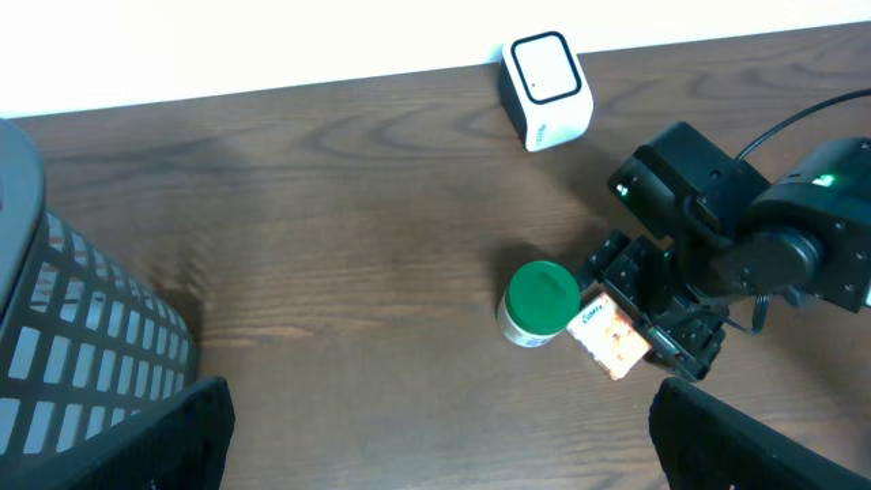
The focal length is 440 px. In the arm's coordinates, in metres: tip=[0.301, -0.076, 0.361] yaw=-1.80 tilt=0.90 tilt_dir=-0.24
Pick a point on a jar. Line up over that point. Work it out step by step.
Jar: at (539, 305)
Spot straight below the gripper: (427, 442)
Gap right in the image ≈ 0.100 m
Gap up in the image ≈ 0.115 m
Image right, in the arm's axes = (cos(yaw), sin(yaw)) = (cos(-1.80), sin(-1.80)) = (-0.227, -0.974)
Image up, in the arm's axes = (-sin(yaw), cos(yaw)) = (0.974, -0.227)
Move = gap right · image right + gap up · image up = 0.100 · (-0.227, -0.974) + 0.115 · (0.974, -0.227) = (0.089, -0.124) m
Goal = tip + move = (0.301, -0.076) + (0.089, -0.124) = (0.390, -0.200) m
Distance to move = √(0.089² + (-0.124)²) = 0.153 m
Lined up before moving (within 0.02 m)? 0.153 ≥ 0.02, so no
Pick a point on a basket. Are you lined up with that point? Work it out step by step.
Basket: at (98, 351)
Spot straight below the gripper: (427, 442)
Gap right in the image ≈ -0.219 m
Gap up in the image ≈ 0.048 m
Image right, in the arm's axes = (cos(yaw), sin(yaw)) = (cos(-1.80), sin(-1.80)) = (-0.227, -0.974)
Image up, in the arm's axes = (-sin(yaw), cos(yaw)) = (0.974, -0.227)
Move = gap right · image right + gap up · image up = -0.219 · (-0.227, -0.974) + 0.048 · (0.974, -0.227) = (0.096, 0.202) m
Goal = tip + move = (0.301, -0.076) + (0.096, 0.202) = (0.397, 0.126) m
Distance to move = √(0.096² + 0.202²) = 0.224 m
Lined up (within 0.02 m)? 0.224 ≥ 0.02, so no
